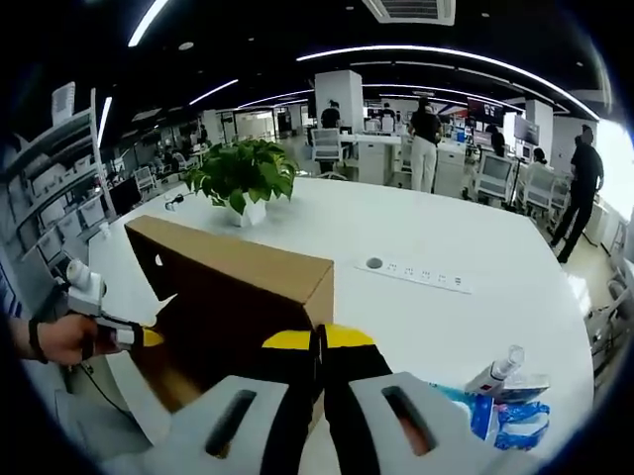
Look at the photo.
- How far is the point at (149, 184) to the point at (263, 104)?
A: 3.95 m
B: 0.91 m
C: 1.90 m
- A
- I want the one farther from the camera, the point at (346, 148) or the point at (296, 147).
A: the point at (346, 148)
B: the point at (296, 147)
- B
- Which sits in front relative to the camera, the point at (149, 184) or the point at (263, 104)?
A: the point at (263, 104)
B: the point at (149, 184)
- B
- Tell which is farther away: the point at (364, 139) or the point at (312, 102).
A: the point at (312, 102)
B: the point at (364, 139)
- A
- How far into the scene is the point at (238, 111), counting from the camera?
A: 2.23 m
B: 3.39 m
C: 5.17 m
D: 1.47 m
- C
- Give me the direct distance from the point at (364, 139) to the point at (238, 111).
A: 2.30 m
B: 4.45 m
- B
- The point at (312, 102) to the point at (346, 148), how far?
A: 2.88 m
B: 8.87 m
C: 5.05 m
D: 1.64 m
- A
